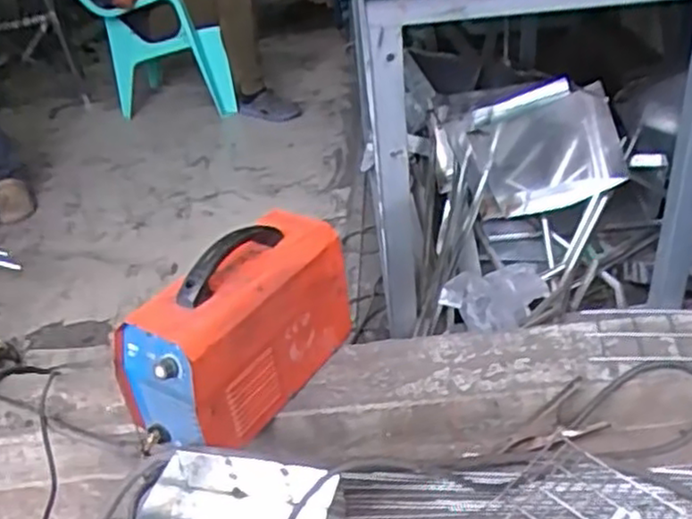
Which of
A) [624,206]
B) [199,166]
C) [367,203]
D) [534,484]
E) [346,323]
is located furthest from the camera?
[199,166]

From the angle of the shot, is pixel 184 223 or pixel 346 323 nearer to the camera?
pixel 346 323

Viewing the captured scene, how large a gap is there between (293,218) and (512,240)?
35.88 inches

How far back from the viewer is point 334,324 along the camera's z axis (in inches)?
42.16

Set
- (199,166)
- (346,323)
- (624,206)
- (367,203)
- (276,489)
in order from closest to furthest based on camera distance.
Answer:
(276,489) < (346,323) < (624,206) < (367,203) < (199,166)

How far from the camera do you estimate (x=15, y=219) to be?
91.89 inches

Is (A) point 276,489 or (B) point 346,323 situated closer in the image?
(A) point 276,489

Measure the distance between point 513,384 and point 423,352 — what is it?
0.151 m

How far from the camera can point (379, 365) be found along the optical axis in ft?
3.492

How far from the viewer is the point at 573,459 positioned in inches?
38.74

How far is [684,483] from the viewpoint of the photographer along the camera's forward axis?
3.096ft

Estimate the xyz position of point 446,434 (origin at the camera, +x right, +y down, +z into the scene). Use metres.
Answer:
(0.148, 0.259, 1.030)

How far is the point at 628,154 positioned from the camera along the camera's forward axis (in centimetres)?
180.2

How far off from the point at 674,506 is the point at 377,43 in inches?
31.57

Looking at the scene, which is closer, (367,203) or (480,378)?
(480,378)

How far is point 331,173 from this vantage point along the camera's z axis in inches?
97.72

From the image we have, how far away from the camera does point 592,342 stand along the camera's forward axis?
1.056 m

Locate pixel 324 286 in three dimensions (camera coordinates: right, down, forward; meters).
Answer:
(-0.031, 0.039, 1.025)

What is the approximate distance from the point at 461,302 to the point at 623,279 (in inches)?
22.88

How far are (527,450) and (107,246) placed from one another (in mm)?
1574

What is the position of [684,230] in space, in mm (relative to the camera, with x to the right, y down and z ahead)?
(636, -54, 1308)

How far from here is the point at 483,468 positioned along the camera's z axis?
3.259ft

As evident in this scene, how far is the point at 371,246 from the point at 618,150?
730 mm
